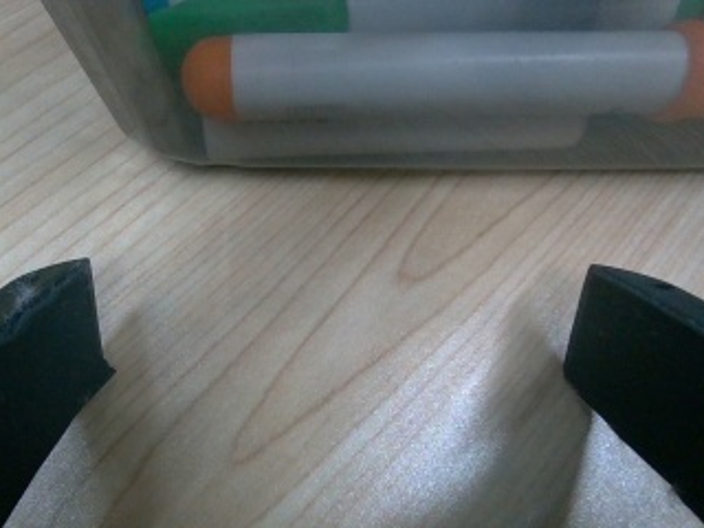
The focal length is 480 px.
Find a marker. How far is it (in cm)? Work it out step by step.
Position in the image: (667, 75)
Edges: (467, 33), (470, 115)
Apparent span = sqrt((470 - 467)^2 + (115 - 33)^2) = 82 px
Physical span ≈ 1.5 cm
Distance from the camera = focal length * physical span / apparent span = 480 * 1.5 / 82 = 8.8 cm
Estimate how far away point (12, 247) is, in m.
0.11
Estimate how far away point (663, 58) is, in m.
0.09
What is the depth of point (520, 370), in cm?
9.7
